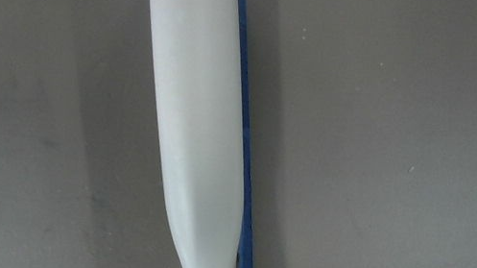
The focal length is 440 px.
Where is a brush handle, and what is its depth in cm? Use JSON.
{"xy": [194, 3], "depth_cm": 18.9}
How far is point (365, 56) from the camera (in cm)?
25.5
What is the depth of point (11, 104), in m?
0.240
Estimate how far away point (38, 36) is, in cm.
23.5
